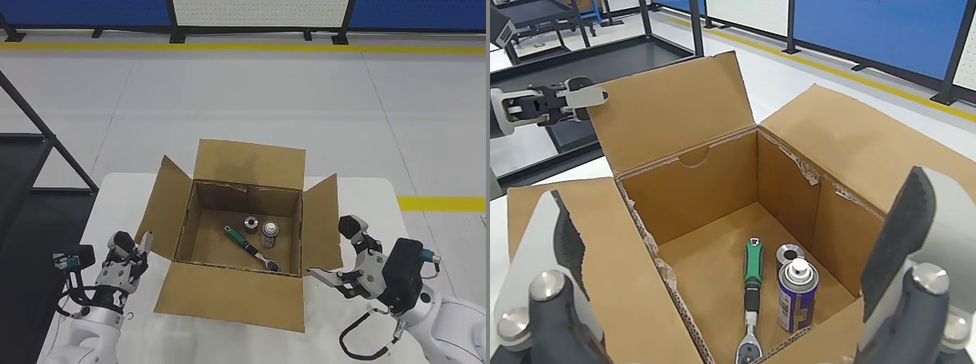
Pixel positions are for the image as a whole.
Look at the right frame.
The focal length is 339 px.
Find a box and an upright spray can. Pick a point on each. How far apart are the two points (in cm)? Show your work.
Box: pixel (678, 115), depth ≈ 47.7 cm
Upright spray can: pixel (796, 294), depth ≈ 35.4 cm
Gap across the image ≈ 24.8 cm
Depth gap = 47.7 − 35.4 = 12.3 cm
Distance = √(gap across the image² + depth gap²) = √(24.8² + 12.3²) = 27.7 cm
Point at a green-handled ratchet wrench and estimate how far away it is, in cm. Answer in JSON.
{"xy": [750, 297], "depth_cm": 43.2}
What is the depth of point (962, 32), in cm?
207.1
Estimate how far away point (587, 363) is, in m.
0.064
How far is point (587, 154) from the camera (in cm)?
118.5
